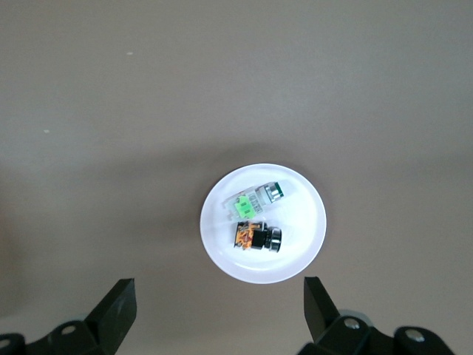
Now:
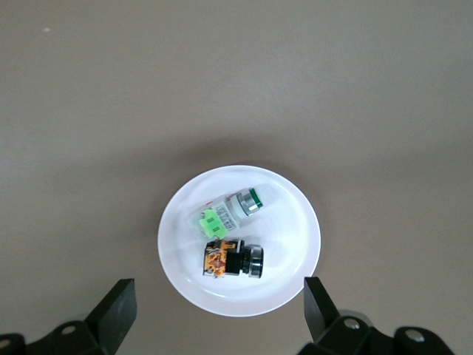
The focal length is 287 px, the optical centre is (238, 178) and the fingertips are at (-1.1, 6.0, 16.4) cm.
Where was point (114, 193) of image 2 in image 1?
[168, 181]
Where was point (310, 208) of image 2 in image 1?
[319, 200]
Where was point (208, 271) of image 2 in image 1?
[237, 244]
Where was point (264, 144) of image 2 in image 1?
[286, 149]
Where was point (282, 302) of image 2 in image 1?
[294, 273]
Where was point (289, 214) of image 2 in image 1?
[303, 204]
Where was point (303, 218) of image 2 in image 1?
[313, 208]
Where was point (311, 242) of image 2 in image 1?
[318, 227]
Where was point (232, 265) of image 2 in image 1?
[257, 241]
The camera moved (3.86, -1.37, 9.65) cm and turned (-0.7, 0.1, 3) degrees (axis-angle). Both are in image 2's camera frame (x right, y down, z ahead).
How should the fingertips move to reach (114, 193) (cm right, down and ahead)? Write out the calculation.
Same point in image 1: (168, 181)
Lens distortion: small
With the camera's turn undone = (168, 181) rotated by (0.7, -0.1, -3) degrees = (168, 181)
Parallax in x = 168 - 114 = 54 px
Pixels from centre = 168 - 238 = -70 px
Depth = (focal length × move right - pixels from centre × move ahead) / parallax = (287 × 3.86 - (-70) × 9.65) / 54 = (1107.82 - (-675.5)) / 54 = 1783.32 / 54 = 33.0 cm
Right of the camera = (x - centre x) × depth / focal length = (114 - 238) × 33.0 / 287 = -14.3 cm
Down from the camera = (y - centre y) × depth / focal length = (193 - 178) × 33.0 / 287 = 1.7 cm
From the fingertips = (right, down, depth) - fingertips = (-14.3, 1.7, 33.0) - (-1.1, 6.0, 16.4) = (-13.2, -4.3, 16.6) cm
If I closed now, would that point be between the fingertips? no
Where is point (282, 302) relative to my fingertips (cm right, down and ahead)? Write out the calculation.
Same point in image 1: (294, 273)
Lens distortion: small
With the camera's turn undone = (294, 273) rotated by (0.7, -0.1, -3) degrees = (298, 266)
Parallax in y = 266 - 302 = -36 px
Pixels from centre = 266 - 178 = 88 px
Depth = (focal length × move down - pixels from centre × move ahead) / parallax = (287 × (-1.37) - 88 × 9.65) / (-36) = (-393.19 - 849.2) / (-36) = -1242.39 / (-36) = 34.5 cm
Right of the camera ≈ 5.4 cm
Down from the camera ≈ 15.0 cm
From the fingertips = (right, down, depth) - fingertips = (5.4, 15.0, 34.5) - (-1.1, 6.0, 16.4) = (6.5, 9.0, 18.1) cm
If I closed now, would that point be between the fingertips? no
